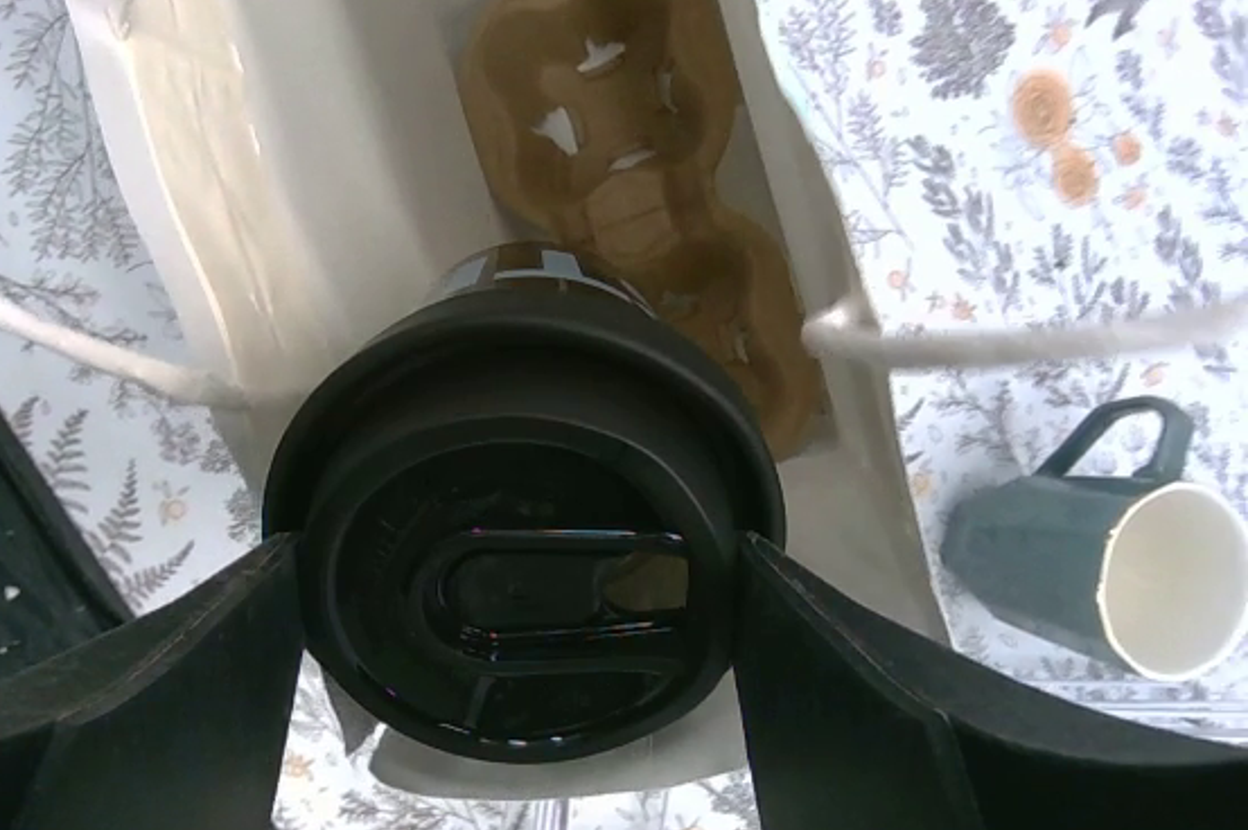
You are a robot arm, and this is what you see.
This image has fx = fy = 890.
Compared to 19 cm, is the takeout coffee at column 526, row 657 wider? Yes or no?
no
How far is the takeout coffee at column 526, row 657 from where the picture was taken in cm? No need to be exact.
14
